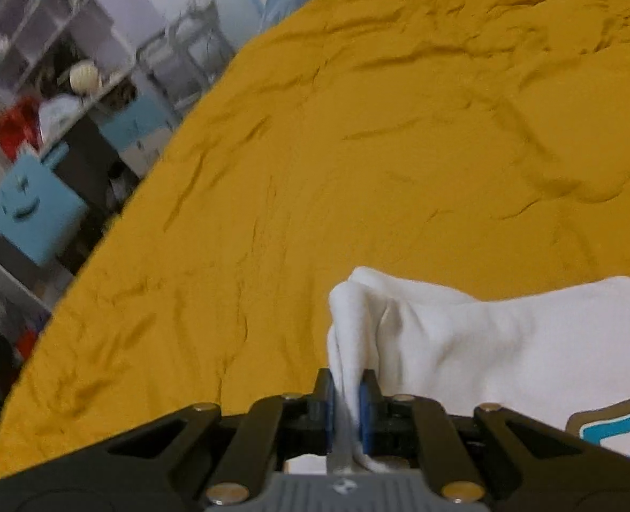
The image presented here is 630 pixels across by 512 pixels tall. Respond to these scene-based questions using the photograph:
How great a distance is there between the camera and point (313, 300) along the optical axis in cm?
39.6

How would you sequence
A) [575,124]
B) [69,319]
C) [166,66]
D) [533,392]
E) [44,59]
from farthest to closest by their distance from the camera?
1. [44,59]
2. [166,66]
3. [69,319]
4. [575,124]
5. [533,392]

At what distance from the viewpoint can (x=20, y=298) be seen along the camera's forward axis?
171.7 cm

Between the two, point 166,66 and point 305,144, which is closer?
point 305,144

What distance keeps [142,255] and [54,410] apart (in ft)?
0.983

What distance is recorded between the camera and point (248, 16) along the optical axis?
156.4 cm

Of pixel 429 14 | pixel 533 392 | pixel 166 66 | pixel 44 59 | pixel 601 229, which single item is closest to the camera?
pixel 533 392

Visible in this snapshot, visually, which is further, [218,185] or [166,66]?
[166,66]

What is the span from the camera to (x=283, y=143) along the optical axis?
0.682 m

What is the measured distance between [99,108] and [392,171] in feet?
5.743

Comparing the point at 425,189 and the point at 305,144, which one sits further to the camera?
the point at 305,144

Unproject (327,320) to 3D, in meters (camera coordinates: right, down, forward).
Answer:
(0.012, 0.060, 0.373)

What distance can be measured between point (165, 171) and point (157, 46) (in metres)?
0.973

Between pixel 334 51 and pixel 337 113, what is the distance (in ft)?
0.991

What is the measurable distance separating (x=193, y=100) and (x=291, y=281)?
1.376 metres

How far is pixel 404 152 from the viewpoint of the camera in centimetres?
49.6

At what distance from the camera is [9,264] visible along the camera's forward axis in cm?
153.8

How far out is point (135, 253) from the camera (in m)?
0.661

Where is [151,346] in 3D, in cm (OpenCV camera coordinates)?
(-21.3, 11.3, 47.5)

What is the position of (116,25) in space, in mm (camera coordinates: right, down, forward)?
(-921, -1060, 1441)

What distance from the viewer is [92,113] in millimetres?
1674

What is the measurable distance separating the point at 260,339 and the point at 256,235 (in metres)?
0.170

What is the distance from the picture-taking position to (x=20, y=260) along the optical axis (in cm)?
157.4
